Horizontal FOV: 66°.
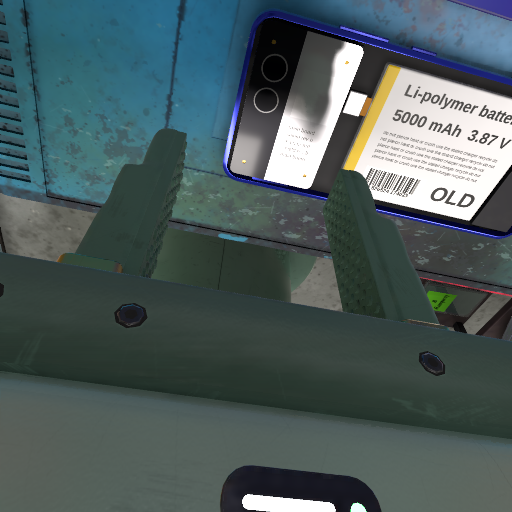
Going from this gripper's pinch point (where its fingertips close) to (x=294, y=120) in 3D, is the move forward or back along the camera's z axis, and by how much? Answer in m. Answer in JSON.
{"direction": "forward", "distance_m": 0.027}

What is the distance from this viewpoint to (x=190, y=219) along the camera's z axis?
0.221 m

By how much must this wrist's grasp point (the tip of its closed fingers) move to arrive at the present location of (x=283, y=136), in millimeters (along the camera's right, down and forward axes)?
(11, -24, 32)

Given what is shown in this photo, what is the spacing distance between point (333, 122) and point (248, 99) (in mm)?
40

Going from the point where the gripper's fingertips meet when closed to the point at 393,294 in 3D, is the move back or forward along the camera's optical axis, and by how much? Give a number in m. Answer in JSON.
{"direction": "back", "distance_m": 0.052}

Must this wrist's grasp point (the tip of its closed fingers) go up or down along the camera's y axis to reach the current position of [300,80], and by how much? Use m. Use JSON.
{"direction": "up", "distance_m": 0.043}

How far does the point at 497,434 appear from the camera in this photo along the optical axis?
0.061 metres

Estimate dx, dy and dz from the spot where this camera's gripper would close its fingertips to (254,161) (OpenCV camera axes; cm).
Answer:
(-0.2, -1.5, 4.1)

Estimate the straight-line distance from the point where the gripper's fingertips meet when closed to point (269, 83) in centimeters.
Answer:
4.5

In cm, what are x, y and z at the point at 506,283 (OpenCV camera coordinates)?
(16.0, 1.8, 25.1)

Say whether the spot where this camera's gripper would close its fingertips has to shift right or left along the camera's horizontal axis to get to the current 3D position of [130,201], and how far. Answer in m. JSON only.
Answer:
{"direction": "left", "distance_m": 0.034}

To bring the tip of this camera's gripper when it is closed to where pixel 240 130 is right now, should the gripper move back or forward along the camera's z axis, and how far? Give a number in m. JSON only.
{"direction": "forward", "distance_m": 0.031}

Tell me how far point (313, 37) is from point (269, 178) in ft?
0.214

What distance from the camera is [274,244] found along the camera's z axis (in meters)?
0.231

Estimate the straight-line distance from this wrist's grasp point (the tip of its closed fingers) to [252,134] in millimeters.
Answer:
41

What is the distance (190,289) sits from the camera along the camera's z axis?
0.218ft

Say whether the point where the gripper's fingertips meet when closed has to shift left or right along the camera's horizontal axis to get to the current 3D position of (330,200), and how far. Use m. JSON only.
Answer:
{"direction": "right", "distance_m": 0.027}

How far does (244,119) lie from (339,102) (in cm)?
4.2

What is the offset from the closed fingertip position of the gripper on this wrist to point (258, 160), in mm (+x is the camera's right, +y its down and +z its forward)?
(0, -15, 41)

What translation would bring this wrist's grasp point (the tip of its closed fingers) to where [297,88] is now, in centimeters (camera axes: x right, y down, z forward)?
(1.6, -4.0, 1.8)
